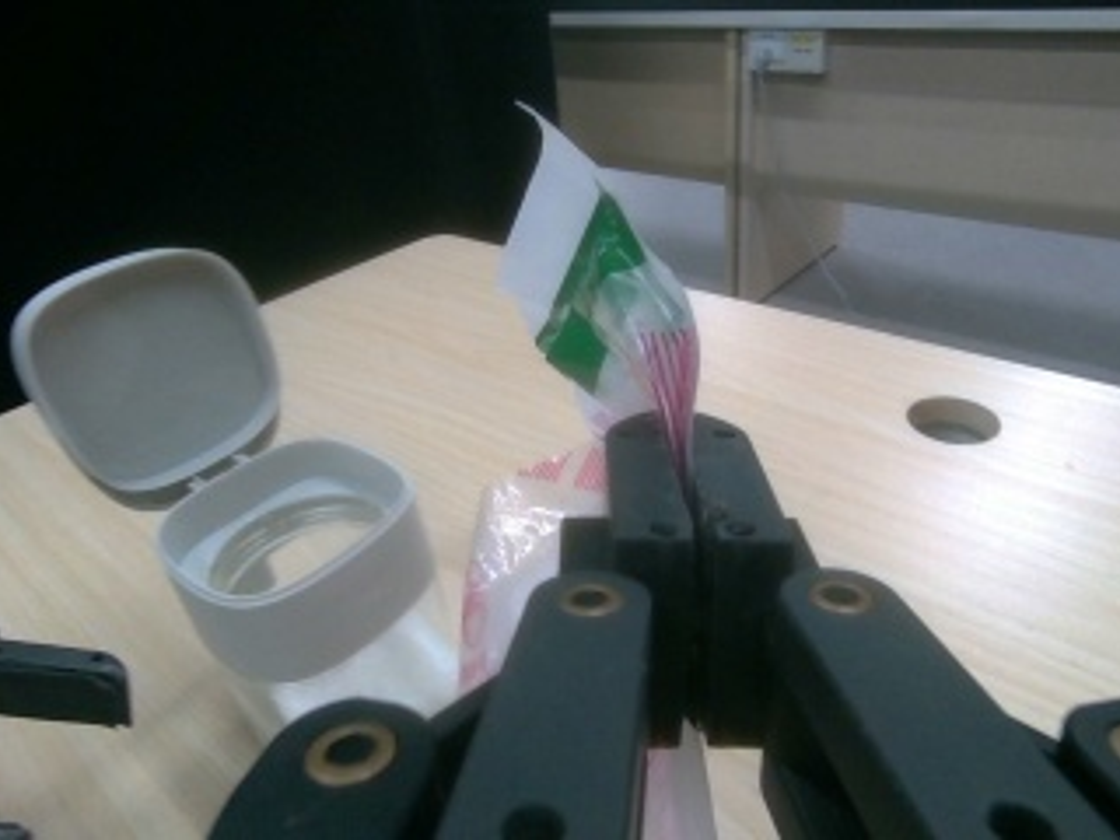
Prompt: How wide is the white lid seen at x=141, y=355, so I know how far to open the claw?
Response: 76 millimetres

